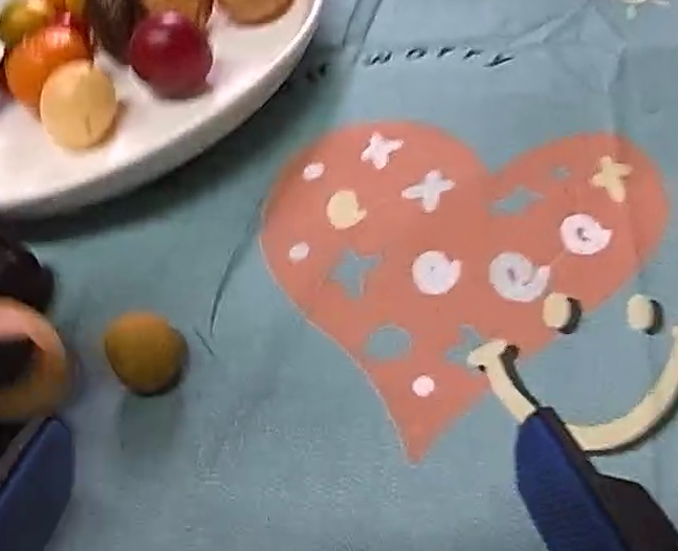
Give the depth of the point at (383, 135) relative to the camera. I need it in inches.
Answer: 10.4 in
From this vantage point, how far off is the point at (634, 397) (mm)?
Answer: 185 mm
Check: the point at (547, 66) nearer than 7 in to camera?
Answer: No
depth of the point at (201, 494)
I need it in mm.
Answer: 190 mm
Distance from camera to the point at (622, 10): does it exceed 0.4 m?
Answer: No
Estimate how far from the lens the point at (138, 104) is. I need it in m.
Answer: 0.299 m
